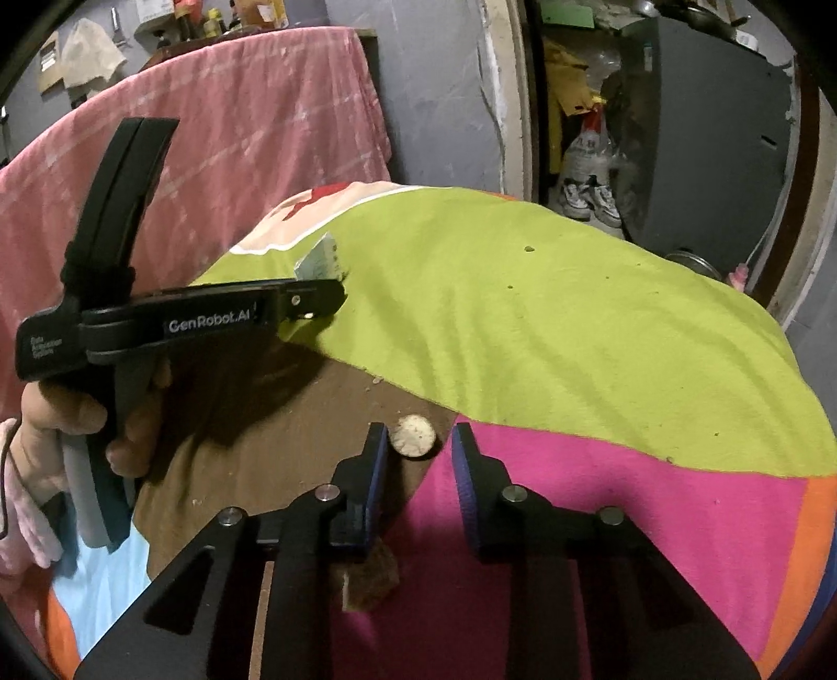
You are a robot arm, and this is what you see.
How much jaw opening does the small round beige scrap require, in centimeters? 1.8
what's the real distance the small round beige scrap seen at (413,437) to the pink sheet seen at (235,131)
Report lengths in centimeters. 37.3
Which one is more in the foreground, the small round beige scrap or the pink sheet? small round beige scrap
